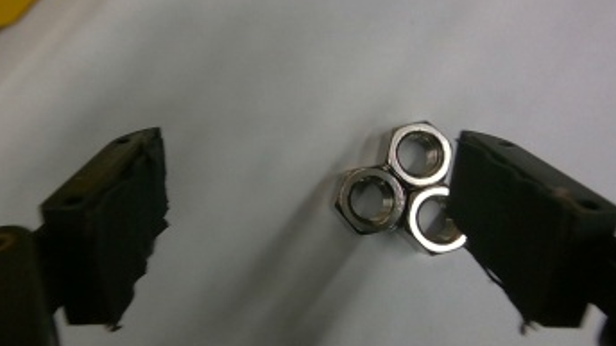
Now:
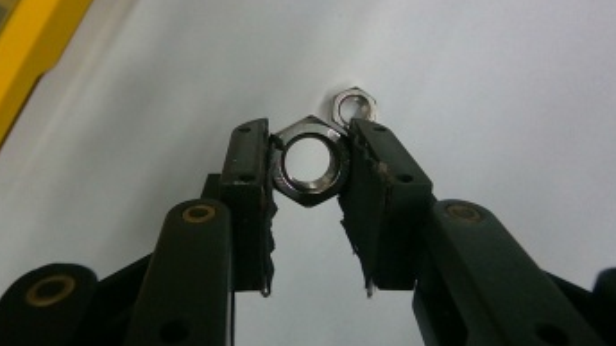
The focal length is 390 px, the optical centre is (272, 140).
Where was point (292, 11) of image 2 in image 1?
[346, 11]
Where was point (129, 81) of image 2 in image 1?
[108, 63]
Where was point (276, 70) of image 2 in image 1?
[311, 84]
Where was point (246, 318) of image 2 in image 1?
out of view
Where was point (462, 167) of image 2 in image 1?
hidden
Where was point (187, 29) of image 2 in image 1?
[200, 9]
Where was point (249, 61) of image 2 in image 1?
[276, 66]
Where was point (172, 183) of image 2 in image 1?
hidden
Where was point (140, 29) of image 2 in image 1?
out of view
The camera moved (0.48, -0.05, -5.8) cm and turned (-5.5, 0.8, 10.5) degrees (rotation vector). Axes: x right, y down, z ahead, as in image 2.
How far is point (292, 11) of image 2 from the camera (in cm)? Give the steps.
Match in image 1: (346, 11)
Lens distortion: small
Without the rotation = (346, 11) rotated by (5.5, -0.8, -10.5) degrees = (314, -43)
Disparity in y = -43 - 11 = -54 px
Pixels from centre = -43 - 140 = -183 px
Depth = (focal length · move down - pixels from centre · move ahead) / disparity = (390 · (-0.05) - (-183) · (-5.8)) / (-54) = (-19.5 - 1061.4) / (-54) = -1080.9 / (-54) = 20.0 cm
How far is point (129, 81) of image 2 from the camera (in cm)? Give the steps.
Match in image 1: (108, 63)
Lens distortion: small
Without the rotation = (108, 63) rotated by (5.5, -0.8, -10.5) degrees = (83, 56)
Disparity in x = 83 - 129 = -46 px
Pixels from centre = 83 - 272 = -189 px
Depth = (focal length · move right - pixels from centre · move ahead) / disparity = (390 · 0.48 - (-189) · (-5.8)) / (-46) = (187.2 - 1096.2) / (-46) = -909 / (-46) = 19.8 cm
